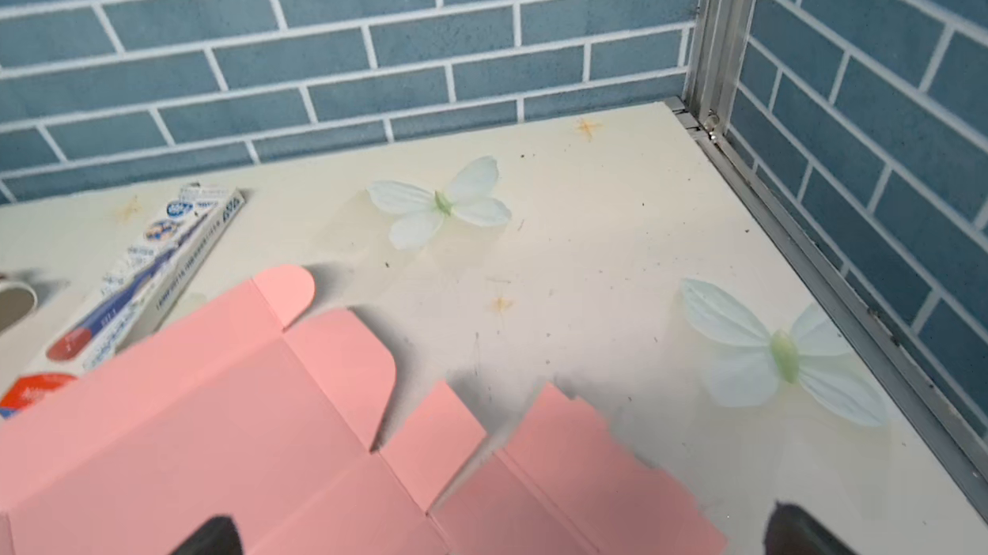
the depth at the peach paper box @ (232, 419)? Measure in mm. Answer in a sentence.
The distance between the lens and the peach paper box @ (232, 419) is 280 mm.
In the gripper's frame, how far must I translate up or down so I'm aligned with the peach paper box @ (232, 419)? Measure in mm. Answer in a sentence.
The up/down move of the end effector in its own frame that lines it up with the peach paper box @ (232, 419) is 120 mm down.
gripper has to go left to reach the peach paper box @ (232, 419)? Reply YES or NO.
YES
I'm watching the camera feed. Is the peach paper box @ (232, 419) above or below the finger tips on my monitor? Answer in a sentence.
The peach paper box @ (232, 419) appears above the finger tips in the image.
